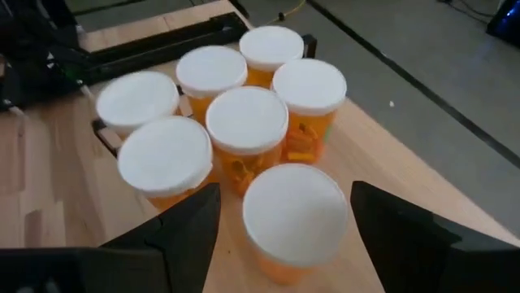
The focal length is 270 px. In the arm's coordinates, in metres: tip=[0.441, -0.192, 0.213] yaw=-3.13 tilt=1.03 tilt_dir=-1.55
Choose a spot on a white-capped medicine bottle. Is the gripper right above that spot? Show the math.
White-capped medicine bottle: pixel (294, 219)
Going straight down, the gripper lands at: (290, 199)
Gap right in the picture ~ 0.001 m
Gap up in the picture ~ -0.009 m
Picture right, in the arm's axes = (cos(yaw), sin(yaw)) = (cos(-3.13), sin(-3.13)) = (-1.000, -0.012)
Picture up, in the arm's axes = (-sin(yaw), cos(yaw)) = (0.012, -1.000)
Move = gap right * picture right + gap up * picture up = 0.001 * (-1.000, -0.012) + (-0.009) * (0.012, -1.000) = (-0.001, 0.009) m
Goal = tip + move = (0.441, -0.192) + (-0.001, 0.009) = (0.440, -0.183) m
Length of the move = sqrt((-0.001)**2 + 0.009**2) = 0.009 m
Lined up (within 0.02 m)? 0.009 < 0.02, so yes
